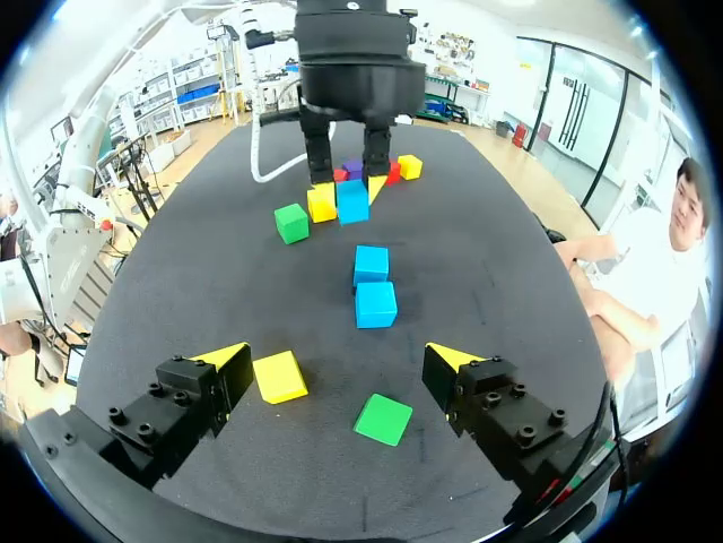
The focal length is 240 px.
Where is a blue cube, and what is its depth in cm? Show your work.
Location: (375, 302)
Edges: (375, 283), (377, 327)
Apparent size = √((377 − 375)² + (327 − 283)²) = 44 px
Physical size ≈ 3.8 cm
Distance = focal length × physical size ÷ apparent size = 240 × 3.8 ÷ 44 = 20.7 cm
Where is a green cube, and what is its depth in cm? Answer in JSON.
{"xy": [382, 421], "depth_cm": 12.8}
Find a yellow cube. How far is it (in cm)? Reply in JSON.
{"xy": [277, 372], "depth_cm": 14.7}
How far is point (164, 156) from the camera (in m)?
2.054
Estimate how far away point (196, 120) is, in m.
3.287
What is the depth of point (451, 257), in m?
0.263
